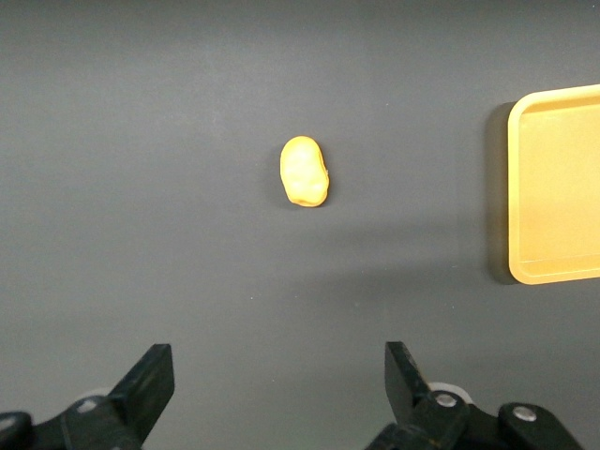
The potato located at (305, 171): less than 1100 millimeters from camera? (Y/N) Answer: Y
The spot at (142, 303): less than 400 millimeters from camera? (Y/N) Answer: N
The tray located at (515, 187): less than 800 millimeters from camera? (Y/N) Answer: Y
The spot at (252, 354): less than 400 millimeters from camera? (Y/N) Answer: N
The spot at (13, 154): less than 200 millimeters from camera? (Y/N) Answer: N
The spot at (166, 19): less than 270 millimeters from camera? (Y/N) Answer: N
